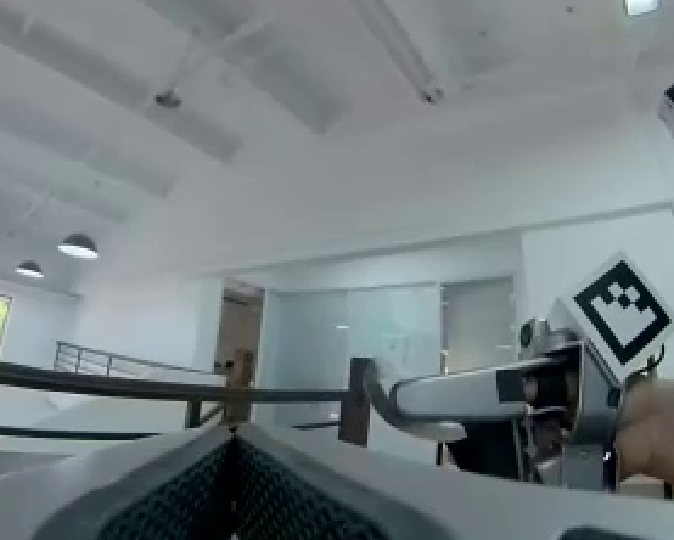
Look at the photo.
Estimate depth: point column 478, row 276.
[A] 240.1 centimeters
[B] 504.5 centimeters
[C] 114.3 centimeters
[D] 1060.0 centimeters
B
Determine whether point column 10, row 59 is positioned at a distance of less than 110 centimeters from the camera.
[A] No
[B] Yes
A
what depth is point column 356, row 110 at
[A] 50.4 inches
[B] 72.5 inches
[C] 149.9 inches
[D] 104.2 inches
C
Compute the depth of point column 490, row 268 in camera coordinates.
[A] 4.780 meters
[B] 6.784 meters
A
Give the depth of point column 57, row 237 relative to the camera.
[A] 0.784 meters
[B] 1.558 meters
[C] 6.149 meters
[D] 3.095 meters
C
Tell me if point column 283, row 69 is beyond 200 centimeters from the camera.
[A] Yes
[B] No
A
